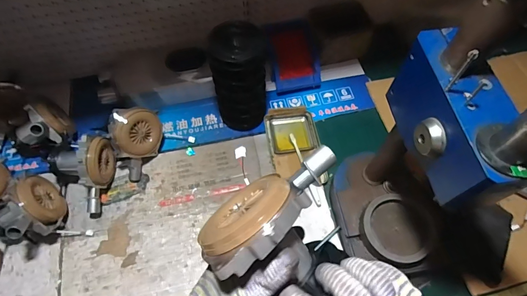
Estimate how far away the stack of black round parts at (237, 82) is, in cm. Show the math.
Edges: (235, 20), (241, 130)
Real size ≈ 23.3 cm
Size in pixels = sqrt((241 - 235)^2 + (130 - 20)^2) = 110 px
Focal length ≈ 330 px
Depth = focal length * real size / size in pixels = 330 * 23.3 / 110 = 69.9 cm
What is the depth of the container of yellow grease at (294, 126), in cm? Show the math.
Edges: (265, 132), (315, 126)
Real size ≈ 11.7 cm
Size in pixels = sqrt((315 - 265)^2 + (132 - 126)^2) = 50 px
Depth = focal length * real size / size in pixels = 330 * 11.7 / 50 = 77.2 cm
